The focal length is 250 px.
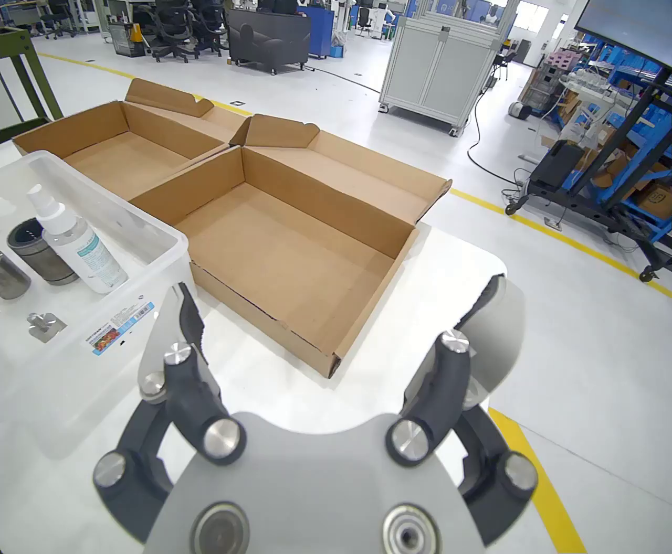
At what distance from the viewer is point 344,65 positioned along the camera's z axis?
3934 millimetres

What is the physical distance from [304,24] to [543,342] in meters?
4.281

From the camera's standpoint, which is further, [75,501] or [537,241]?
[537,241]

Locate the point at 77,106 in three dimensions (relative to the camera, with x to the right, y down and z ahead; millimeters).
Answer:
(-2158, -1393, 1990)

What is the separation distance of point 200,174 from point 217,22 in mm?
4834

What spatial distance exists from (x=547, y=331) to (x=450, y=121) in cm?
211.2

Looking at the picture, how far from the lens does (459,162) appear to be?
6.812ft

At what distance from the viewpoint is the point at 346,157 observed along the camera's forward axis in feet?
1.856

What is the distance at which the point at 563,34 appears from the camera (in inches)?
161.04

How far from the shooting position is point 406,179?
1.735 ft

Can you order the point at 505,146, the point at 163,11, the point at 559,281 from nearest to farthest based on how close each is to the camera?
1. the point at 559,281
2. the point at 505,146
3. the point at 163,11

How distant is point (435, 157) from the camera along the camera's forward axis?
2.084 metres

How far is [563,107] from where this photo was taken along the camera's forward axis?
3.203 m

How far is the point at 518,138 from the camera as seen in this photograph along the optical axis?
8.818 feet

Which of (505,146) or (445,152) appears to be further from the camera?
(505,146)

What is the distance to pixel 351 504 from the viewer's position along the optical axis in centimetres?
4.7

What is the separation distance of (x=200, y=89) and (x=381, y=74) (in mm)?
2797

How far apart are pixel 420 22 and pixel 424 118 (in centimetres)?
94.0

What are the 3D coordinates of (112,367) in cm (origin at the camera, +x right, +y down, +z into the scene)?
(-20.6, 9.7, 23.1)

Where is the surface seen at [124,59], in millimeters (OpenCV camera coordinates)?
(-2709, -2782, 3080)

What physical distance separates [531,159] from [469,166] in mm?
837

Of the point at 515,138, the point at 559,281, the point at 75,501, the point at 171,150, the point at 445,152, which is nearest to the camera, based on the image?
the point at 75,501

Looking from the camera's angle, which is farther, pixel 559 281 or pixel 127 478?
pixel 559 281
